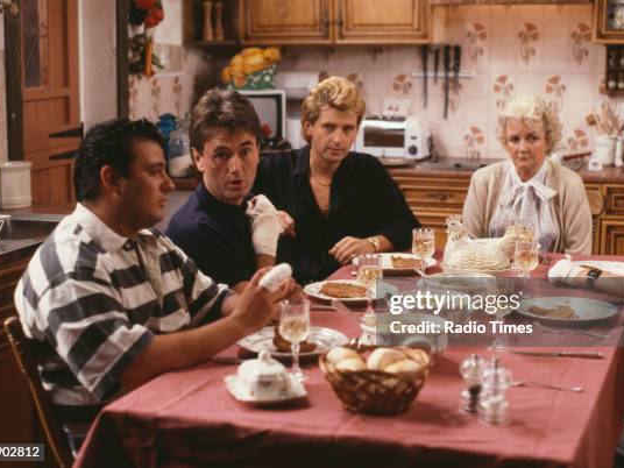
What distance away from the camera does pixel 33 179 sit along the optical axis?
4379 mm

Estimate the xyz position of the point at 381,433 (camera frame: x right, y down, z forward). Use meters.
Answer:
(0.12, 0.33, 1.64)

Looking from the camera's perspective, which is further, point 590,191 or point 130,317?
point 590,191

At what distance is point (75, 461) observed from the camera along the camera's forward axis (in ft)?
6.48

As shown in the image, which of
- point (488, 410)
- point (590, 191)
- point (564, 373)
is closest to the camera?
point (488, 410)

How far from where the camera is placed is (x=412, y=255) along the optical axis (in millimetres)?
3184

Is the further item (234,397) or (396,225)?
(396,225)

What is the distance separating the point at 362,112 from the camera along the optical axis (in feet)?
11.5

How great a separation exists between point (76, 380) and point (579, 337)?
1151 mm

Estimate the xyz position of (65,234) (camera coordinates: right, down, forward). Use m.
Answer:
(-0.50, 0.00, 2.00)

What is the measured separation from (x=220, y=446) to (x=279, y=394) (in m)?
0.14

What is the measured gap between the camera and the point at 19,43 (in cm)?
402

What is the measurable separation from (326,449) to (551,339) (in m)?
0.83

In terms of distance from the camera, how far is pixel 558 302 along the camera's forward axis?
2588mm

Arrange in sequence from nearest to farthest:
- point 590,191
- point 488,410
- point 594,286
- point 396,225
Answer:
1. point 488,410
2. point 594,286
3. point 396,225
4. point 590,191

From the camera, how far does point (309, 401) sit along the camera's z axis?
1.80 meters

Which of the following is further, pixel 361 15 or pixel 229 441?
pixel 361 15

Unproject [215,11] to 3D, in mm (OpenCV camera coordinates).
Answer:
(-573, -1330, 5852)

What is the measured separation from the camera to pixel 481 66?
5.75 m

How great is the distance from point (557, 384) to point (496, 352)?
0.26 metres

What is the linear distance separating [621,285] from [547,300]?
12.5 inches

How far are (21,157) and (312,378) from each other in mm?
2534

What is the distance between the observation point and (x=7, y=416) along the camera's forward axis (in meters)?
3.09
